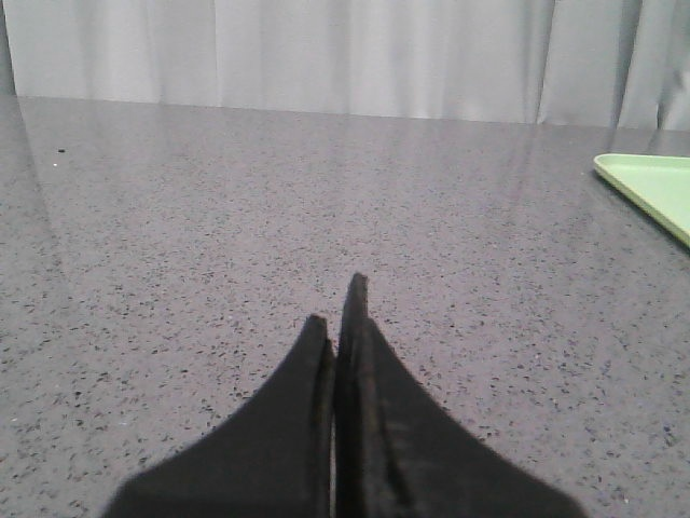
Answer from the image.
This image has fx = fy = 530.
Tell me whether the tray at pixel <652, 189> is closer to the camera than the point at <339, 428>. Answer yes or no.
no

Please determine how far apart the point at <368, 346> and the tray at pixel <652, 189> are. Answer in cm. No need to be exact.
around 46 centimetres

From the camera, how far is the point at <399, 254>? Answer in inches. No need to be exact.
around 14 inches

